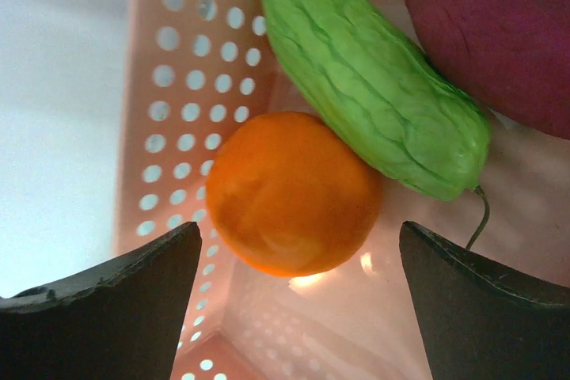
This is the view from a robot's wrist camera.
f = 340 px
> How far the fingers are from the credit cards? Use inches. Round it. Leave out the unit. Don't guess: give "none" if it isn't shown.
none
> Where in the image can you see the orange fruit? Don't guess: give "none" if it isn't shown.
(294, 195)
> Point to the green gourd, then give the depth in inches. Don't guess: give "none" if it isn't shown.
(378, 92), 4 inches
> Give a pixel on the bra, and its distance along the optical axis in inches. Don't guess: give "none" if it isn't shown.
none
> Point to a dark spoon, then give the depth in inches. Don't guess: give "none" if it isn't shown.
none
